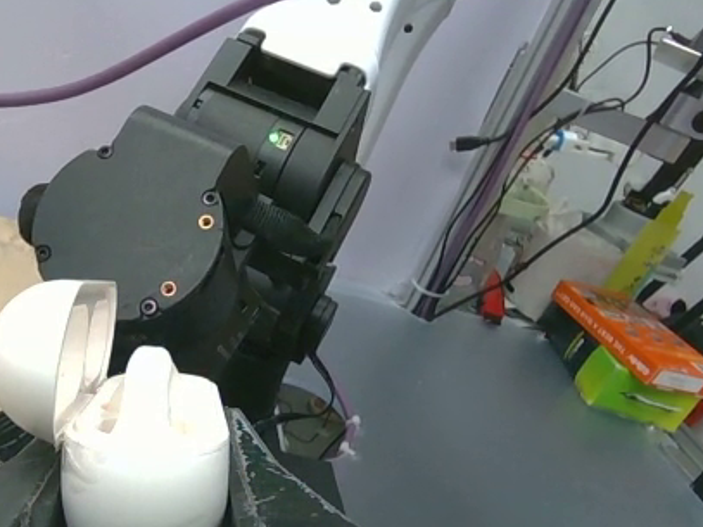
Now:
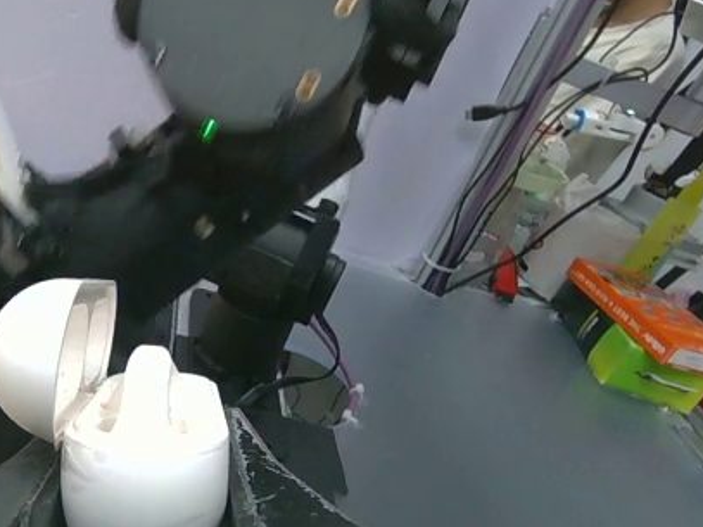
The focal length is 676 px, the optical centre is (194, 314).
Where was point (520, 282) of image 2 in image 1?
[507, 304]
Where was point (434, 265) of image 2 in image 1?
[423, 290]
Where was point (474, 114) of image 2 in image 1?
[458, 145]
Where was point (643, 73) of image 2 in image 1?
[619, 103]
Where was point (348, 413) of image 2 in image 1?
[345, 446]
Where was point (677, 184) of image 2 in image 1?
[656, 200]
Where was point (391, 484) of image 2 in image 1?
[389, 516]
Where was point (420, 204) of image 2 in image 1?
[408, 232]
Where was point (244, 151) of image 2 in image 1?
moved
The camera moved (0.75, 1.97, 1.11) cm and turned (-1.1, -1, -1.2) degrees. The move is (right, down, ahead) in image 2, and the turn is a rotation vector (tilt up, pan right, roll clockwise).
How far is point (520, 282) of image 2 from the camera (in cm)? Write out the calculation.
Same point in image 1: (507, 304)
Lens distortion: small
Without the rotation = (507, 304) rotated by (1.1, 1, 1.2) degrees = (522, 298)
Shift in y = 298 - 282 = 16 px
Pixels from centre = 298 - 314 = -16 px
Depth = (focal length * move down - pixels from centre * move ahead) / shift = (676 * 1.97 - (-16) * 1.11) / 16 = (1331.72 - (-17.76)) / 16 = 1349.48 / 16 = 84.3 cm
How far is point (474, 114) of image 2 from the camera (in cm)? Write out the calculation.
Same point in image 1: (458, 145)
Lens distortion: small
Without the rotation = (458, 145) rotated by (1.1, 1, 1.2) degrees = (477, 136)
Shift in y = 136 - 114 = 22 px
Pixels from centre = 136 - 314 = -178 px
Depth = (focal length * move down - pixels from centre * move ahead) / shift = (676 * 1.97 - (-178) * 1.11) / 22 = (1331.72 - (-197.58)) / 22 = 1529.3 / 22 = 69.5 cm
